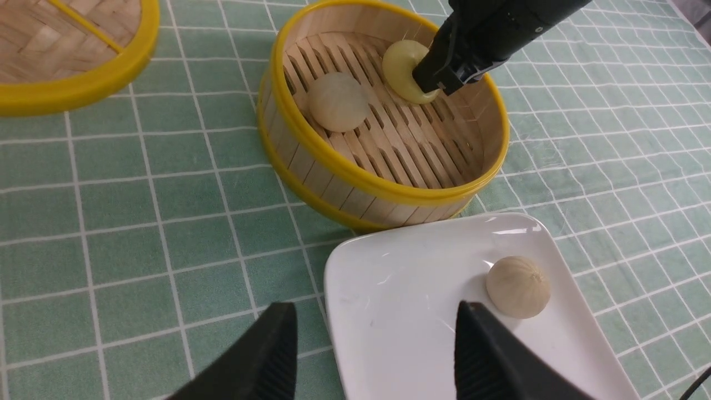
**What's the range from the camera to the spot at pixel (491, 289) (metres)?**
approximately 0.414 metres

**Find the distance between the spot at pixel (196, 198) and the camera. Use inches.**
approximately 15.1 inches

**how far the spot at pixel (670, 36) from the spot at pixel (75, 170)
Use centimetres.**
approximately 96.3 centimetres

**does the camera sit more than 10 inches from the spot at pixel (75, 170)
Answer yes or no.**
yes

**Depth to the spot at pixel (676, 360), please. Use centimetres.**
approximately 48.1 centimetres

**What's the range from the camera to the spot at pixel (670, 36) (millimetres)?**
approximately 892 millimetres

